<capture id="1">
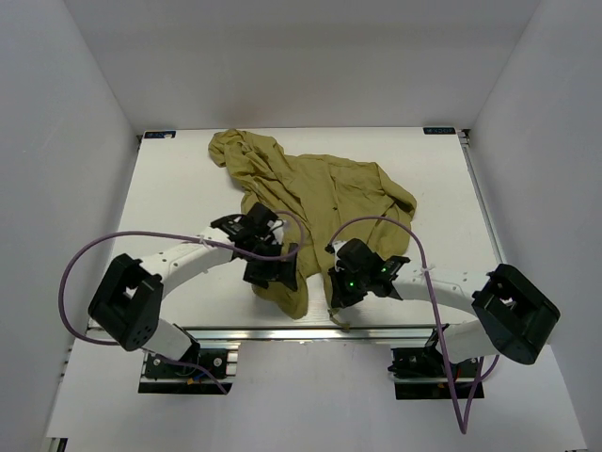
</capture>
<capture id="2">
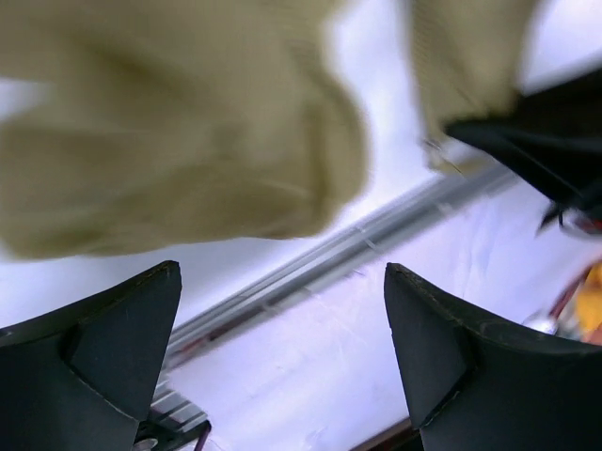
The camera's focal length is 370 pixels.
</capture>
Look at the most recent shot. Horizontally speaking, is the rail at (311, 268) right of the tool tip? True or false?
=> true
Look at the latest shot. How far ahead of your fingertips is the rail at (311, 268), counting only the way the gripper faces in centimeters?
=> approx. 6.2 cm
